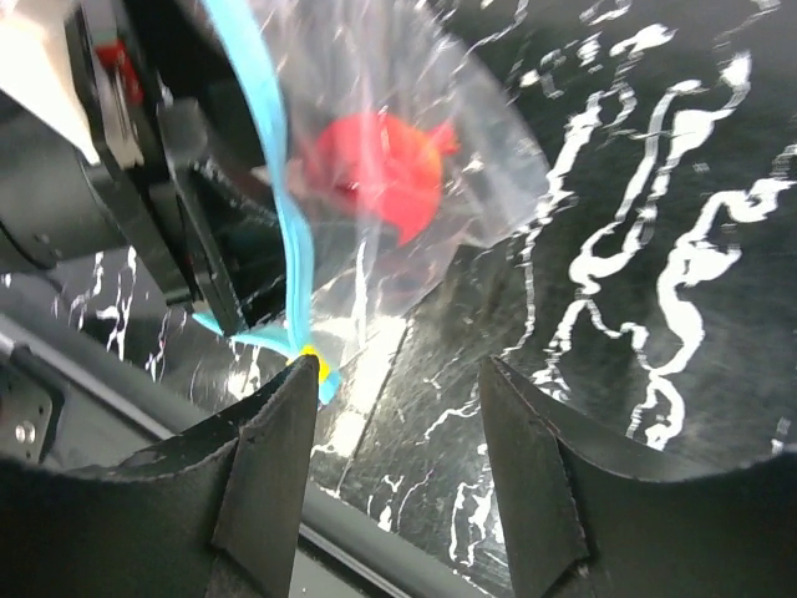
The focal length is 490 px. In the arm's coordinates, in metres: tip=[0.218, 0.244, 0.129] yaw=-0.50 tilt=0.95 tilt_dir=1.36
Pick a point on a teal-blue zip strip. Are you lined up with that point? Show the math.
Teal-blue zip strip: pixel (239, 34)
Where the gripper would land if it went straight down: (483, 346)
Gap right in the picture ≈ -0.040 m
Gap up in the picture ≈ 0.101 m
Picture right, in the arm's axes = (cos(yaw), sin(yaw)) = (cos(-0.50), sin(-0.50)) = (0.878, -0.479)
Picture up, in the arm's axes = (-sin(yaw), cos(yaw)) = (0.479, 0.878)
Move = gap right × picture right + gap up × picture up = -0.040 × (0.878, -0.479) + 0.101 × (0.479, 0.878) = (0.013, 0.108) m
Target = tip + move = (0.218, 0.244) + (0.013, 0.108) = (0.231, 0.352) m
Distance to move = √(0.013² + 0.108²) = 0.109 m
Lined up (within 0.02 m)? 0.109 ≥ 0.02, so no
